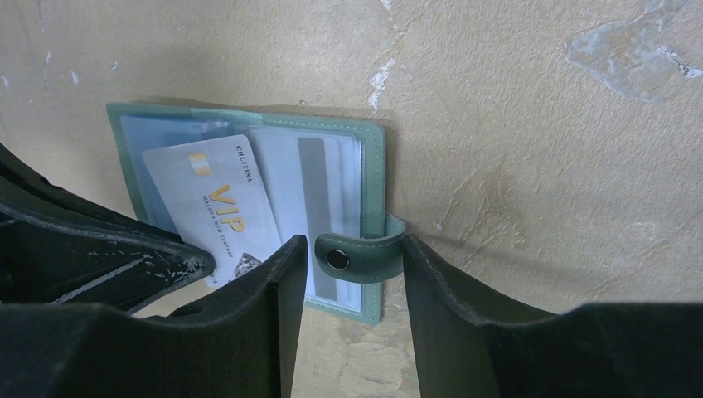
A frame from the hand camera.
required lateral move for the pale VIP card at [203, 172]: left
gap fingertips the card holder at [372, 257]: 1.0 centimetres
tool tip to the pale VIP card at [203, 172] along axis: 3.6 centimetres
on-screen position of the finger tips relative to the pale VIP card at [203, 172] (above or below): below
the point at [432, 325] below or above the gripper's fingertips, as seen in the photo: below
